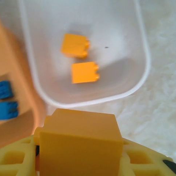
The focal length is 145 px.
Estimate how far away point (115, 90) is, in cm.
25.5
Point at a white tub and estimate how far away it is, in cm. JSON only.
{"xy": [141, 55], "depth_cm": 20.1}
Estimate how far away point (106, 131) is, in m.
0.07
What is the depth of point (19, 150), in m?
0.07
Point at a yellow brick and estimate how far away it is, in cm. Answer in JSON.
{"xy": [79, 141], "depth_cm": 6.0}
